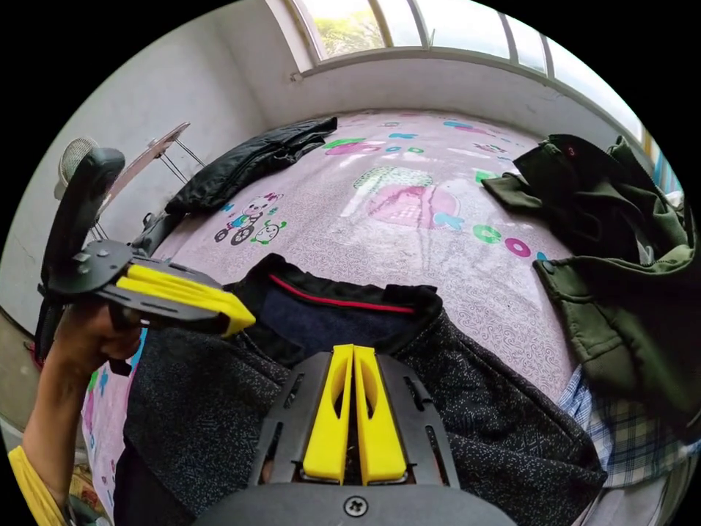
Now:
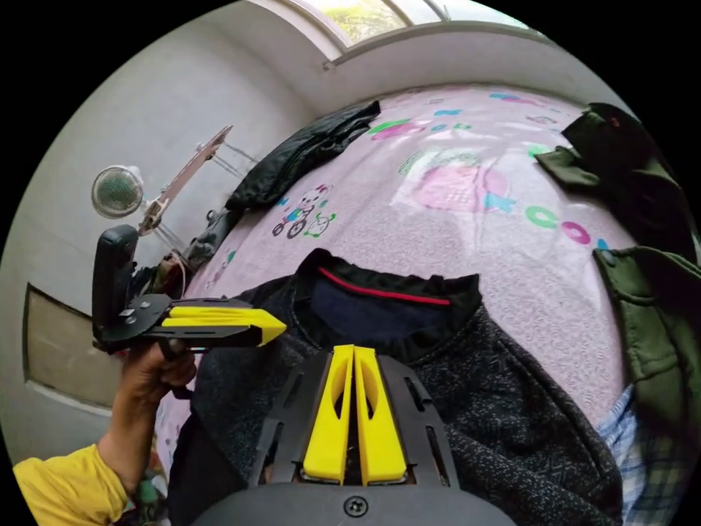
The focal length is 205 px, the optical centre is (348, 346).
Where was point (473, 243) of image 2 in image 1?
[427, 255]
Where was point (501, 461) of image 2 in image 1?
[484, 448]
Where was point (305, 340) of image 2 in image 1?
[257, 354]
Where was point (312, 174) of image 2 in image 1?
[261, 182]
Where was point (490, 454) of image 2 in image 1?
[473, 444]
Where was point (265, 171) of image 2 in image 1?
[214, 174]
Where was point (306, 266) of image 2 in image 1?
[257, 272]
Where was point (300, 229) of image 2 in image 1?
[246, 236]
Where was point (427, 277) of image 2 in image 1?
[383, 287]
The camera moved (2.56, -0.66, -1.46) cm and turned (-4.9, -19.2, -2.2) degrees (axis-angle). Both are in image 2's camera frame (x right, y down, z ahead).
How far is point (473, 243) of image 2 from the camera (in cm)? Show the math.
Same point in image 1: (427, 255)
Lens distortion: too large to triangulate
Estimated depth ~ 16.9 cm
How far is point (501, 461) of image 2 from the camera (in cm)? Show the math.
Same point in image 1: (484, 448)
Lens distortion: too large to triangulate
Estimated depth ~ 9.4 cm
